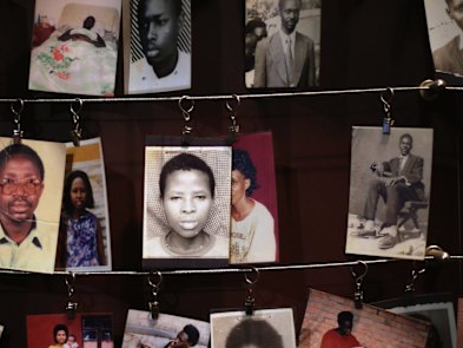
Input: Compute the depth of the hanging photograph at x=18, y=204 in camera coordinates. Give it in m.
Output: 1.21
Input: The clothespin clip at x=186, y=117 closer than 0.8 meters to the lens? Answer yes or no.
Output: No.
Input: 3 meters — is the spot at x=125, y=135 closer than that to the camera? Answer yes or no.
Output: Yes.
